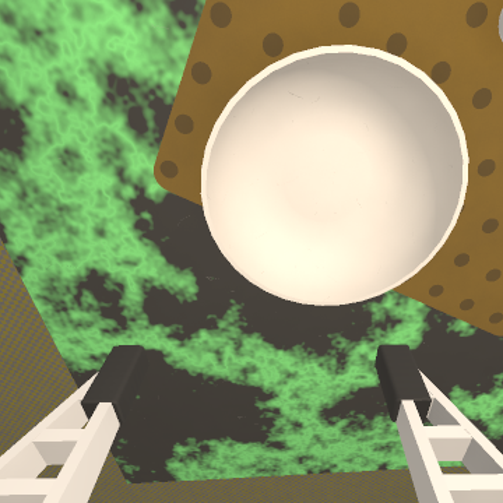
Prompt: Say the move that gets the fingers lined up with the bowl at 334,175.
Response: Right 41 mm; up 18 mm.

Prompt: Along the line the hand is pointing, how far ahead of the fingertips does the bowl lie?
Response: About 139 mm.

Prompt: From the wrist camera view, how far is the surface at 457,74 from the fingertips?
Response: About 198 mm.

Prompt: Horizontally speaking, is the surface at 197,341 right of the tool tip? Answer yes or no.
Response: No.

